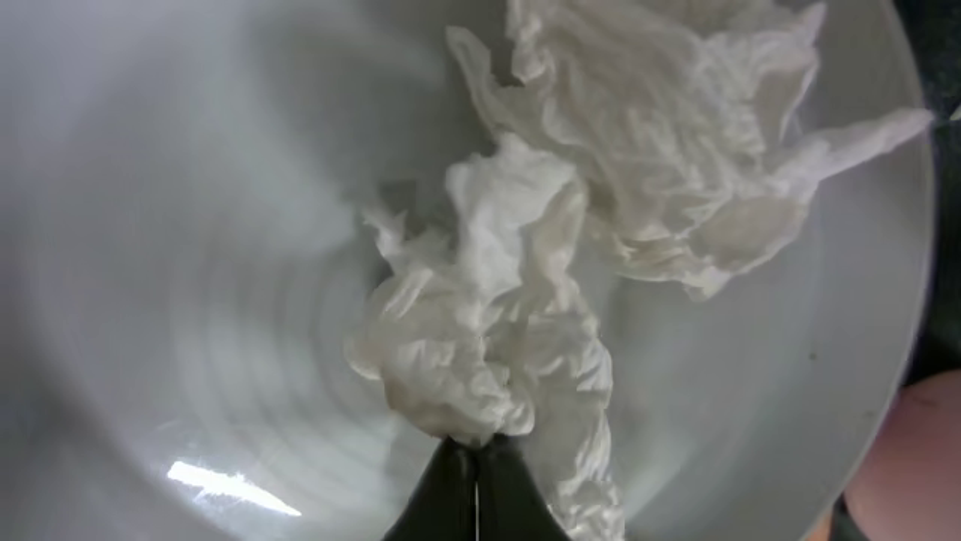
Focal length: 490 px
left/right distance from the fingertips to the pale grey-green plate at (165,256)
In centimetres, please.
6 cm left.

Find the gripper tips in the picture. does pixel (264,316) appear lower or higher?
In the picture, pixel (264,316) appears higher than the gripper tips.

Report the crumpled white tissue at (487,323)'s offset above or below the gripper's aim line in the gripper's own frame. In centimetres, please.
You'd move 2 cm up.

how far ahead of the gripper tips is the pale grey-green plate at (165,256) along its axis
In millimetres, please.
It's 14 mm.

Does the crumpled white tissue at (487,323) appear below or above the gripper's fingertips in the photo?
In the photo, the crumpled white tissue at (487,323) is above the gripper's fingertips.

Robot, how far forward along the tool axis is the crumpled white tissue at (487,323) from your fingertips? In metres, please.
Approx. 0.01 m.

